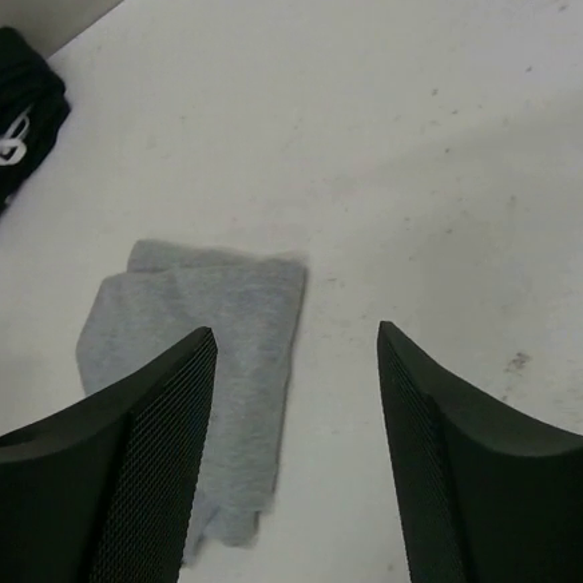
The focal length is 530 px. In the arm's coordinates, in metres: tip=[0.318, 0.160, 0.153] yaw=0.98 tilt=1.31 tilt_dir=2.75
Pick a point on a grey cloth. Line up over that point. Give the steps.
Grey cloth: pixel (178, 289)
Where the gripper would land: (473, 388)
Offset right in the image ≈ -0.199 m
Offset up in the image ≈ 0.089 m
Image right, in the arm's axes = (cos(yaw), sin(yaw)) = (cos(0.98), sin(0.98)) = (0.557, 0.830)
Image up, in the arm's axes = (-sin(yaw), cos(yaw)) = (-0.830, 0.557)
Move = offset right × image right + offset up × image up = -0.199 × (0.557, 0.830) + 0.089 × (-0.830, 0.557) = (-0.185, -0.116) m
New position = tip + move = (0.318, 0.160) + (-0.185, -0.116) = (0.133, 0.044) m
Distance to move = √((-0.185)² + (-0.116)²) = 0.218 m
Lined up before moving (within 0.02 m)? 0.218 ≥ 0.02, so no
